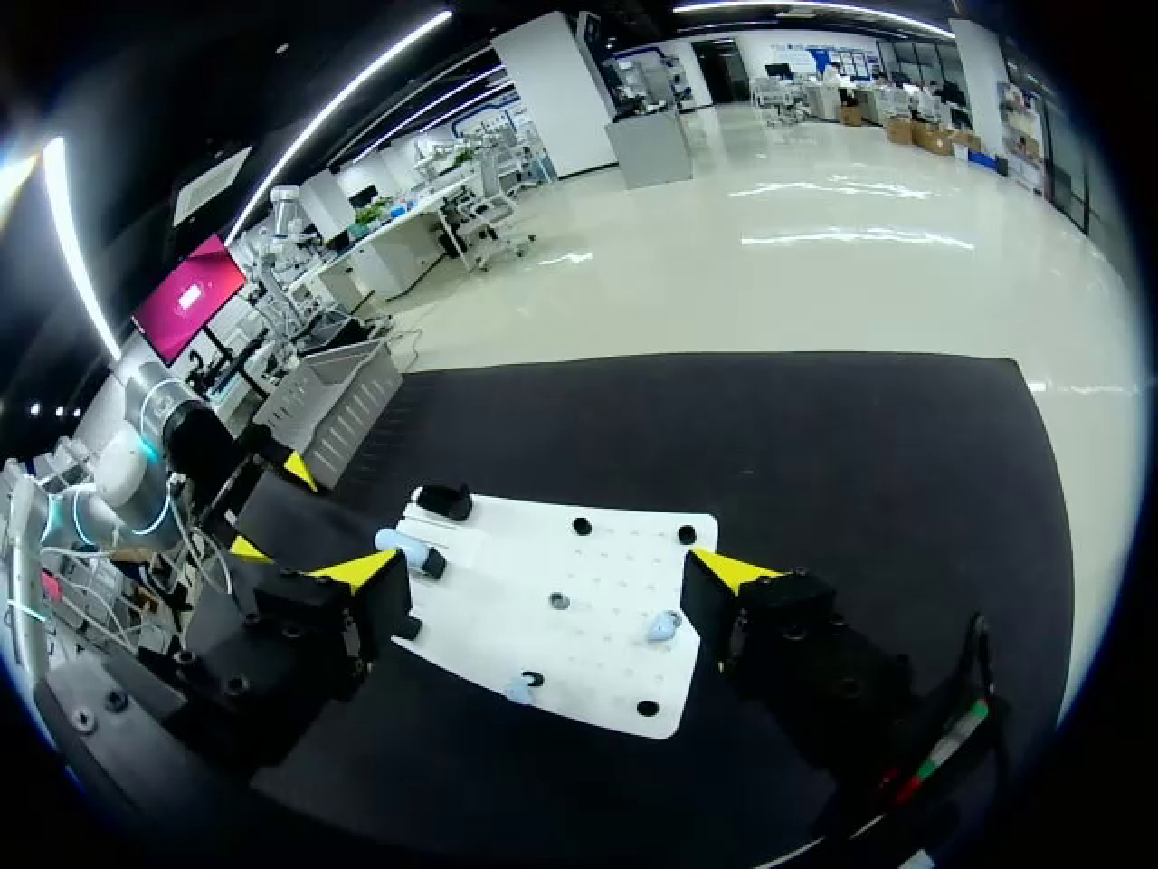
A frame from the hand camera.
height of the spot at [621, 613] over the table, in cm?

0.0

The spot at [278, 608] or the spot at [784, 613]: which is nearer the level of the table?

spot at [784, 613]

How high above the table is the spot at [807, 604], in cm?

17.0

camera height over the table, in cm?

25.7

